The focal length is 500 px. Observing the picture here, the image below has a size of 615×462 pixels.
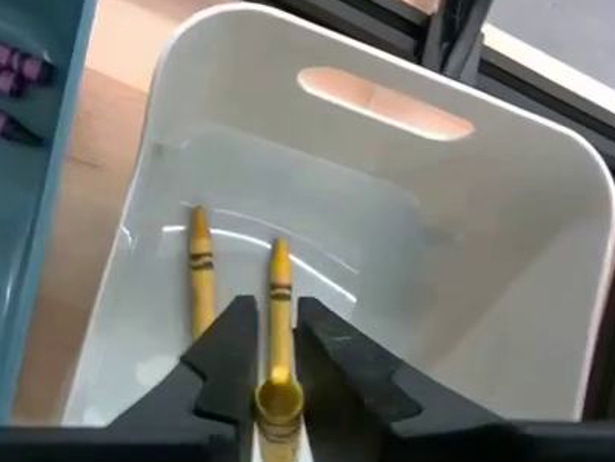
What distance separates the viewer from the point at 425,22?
0.213 metres

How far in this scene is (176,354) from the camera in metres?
0.183

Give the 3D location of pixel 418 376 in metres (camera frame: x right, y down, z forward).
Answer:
(0.016, 0.021, 0.073)

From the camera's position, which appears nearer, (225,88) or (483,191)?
(225,88)

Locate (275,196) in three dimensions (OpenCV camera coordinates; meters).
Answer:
(-0.013, -0.014, 0.200)

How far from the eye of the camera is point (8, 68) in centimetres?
16.4

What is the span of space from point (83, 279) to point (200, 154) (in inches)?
2.52

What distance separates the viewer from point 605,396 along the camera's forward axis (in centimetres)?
24.5

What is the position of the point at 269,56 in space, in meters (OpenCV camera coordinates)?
(-0.011, -0.048, 0.139)

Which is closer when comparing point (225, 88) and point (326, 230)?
point (225, 88)

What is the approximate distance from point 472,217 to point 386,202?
0.120ft

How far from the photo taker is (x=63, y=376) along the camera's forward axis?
0.168m

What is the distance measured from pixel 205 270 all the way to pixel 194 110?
2.32 inches

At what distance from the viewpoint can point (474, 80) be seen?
0.690 feet

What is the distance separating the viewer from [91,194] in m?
0.176

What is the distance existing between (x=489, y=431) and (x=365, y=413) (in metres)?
0.025

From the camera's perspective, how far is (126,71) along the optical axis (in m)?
0.183

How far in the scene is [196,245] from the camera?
0.185 metres

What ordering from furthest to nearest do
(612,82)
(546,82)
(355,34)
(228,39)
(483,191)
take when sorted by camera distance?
(612,82) → (546,82) → (355,34) → (483,191) → (228,39)

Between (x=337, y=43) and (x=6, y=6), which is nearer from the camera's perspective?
(x=337, y=43)

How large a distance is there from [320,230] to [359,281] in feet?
0.088

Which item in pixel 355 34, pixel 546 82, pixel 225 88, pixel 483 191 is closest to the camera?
pixel 225 88

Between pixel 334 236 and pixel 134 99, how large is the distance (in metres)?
0.096
